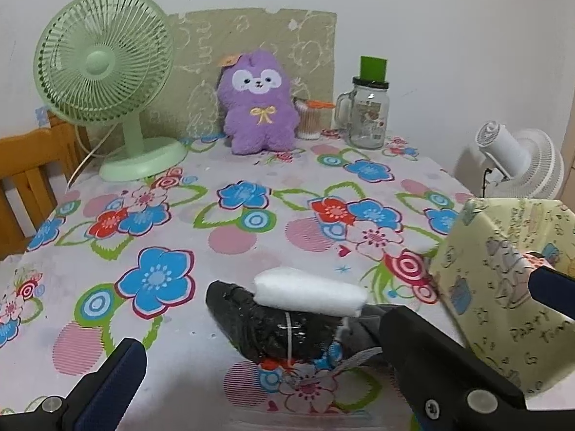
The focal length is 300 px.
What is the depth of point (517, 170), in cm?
57.2
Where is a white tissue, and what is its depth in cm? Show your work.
Position in the image: (280, 288)
Edge pixels: (254, 281), (363, 305)
Size in the image = √((363 − 254)² + (305 − 281)²) = 112 px
Real size ≈ 6.8 cm
Depth = focal length × real size / size in the image = 300 × 6.8 / 112 = 18.2 cm
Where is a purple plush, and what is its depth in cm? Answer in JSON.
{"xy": [253, 89], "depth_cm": 47.8}
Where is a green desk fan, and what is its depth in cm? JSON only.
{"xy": [104, 57], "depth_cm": 28.8}
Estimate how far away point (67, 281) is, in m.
0.276
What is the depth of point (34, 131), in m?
0.478
